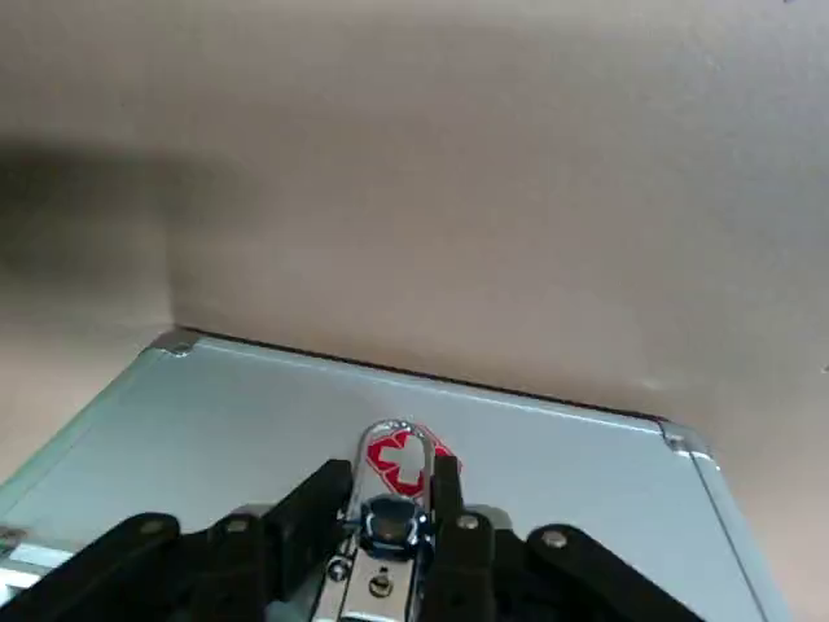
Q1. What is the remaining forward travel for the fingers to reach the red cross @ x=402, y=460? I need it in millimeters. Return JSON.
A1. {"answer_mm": 17}

